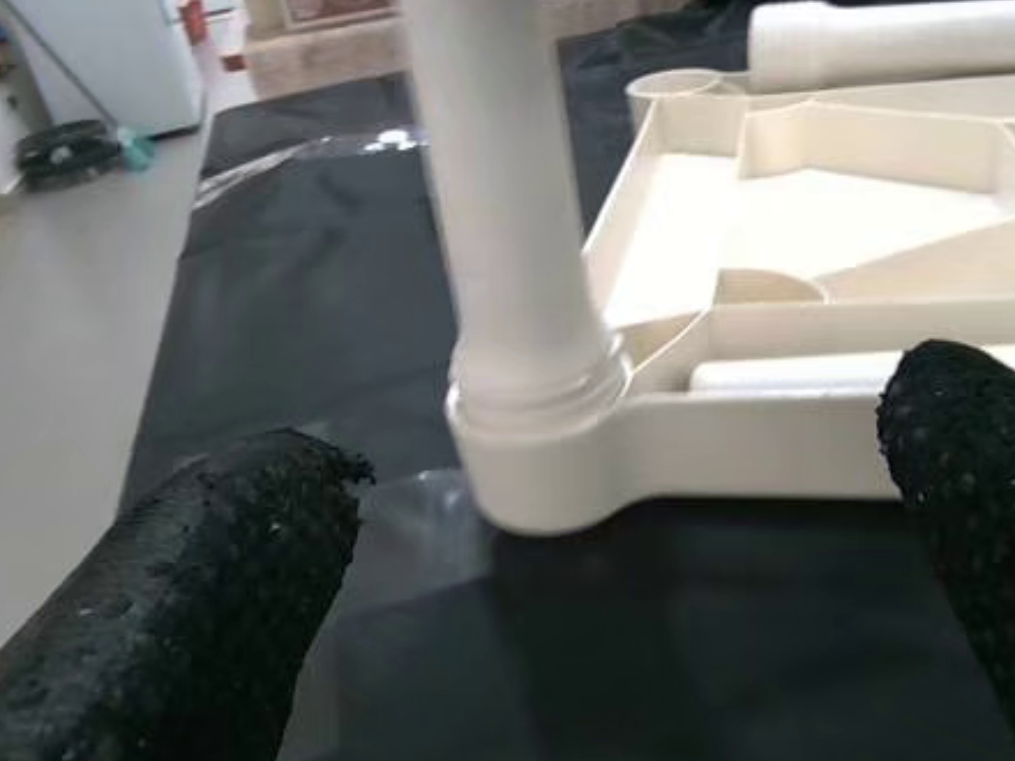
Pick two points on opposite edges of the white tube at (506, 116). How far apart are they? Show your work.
Real size ≈ 3.2 cm
Edge pixels: (428, 130), (560, 107)
Size in pixels = sqrt((560 - 428)^2 + (130 - 107)^2) = 134 px
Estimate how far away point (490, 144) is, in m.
0.224
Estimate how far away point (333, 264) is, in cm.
47.9
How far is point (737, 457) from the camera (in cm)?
26.9
